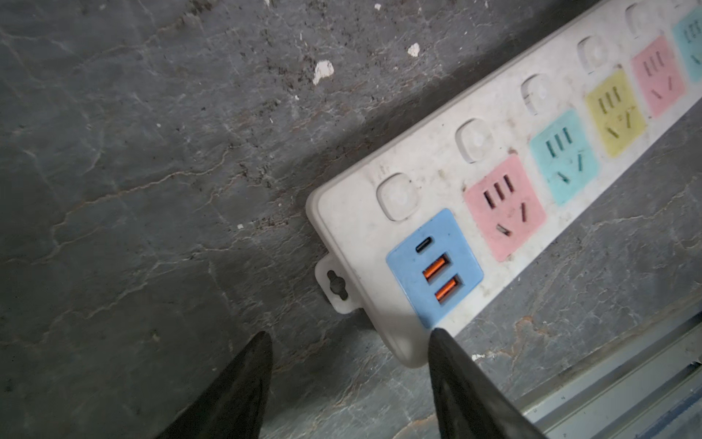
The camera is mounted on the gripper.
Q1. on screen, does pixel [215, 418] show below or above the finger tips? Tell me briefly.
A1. Pixel [215, 418] appears below the finger tips in the picture.

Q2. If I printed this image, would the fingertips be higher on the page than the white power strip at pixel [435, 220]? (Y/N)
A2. N.

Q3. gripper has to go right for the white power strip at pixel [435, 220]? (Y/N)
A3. Y.

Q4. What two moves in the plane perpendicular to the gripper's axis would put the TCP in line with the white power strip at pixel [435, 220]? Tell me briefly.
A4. The gripper should go 1.4in to the right and 1.5in up.

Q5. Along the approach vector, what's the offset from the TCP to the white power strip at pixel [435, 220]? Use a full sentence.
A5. Depth-wise, along the approach, the white power strip at pixel [435, 220] lies in front of the fingers by 1.0in.

